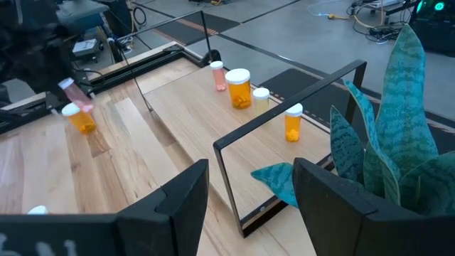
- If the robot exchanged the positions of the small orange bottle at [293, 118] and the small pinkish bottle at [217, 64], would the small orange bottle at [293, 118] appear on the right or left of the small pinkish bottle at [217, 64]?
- left
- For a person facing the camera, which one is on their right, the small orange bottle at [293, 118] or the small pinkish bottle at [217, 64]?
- the small pinkish bottle
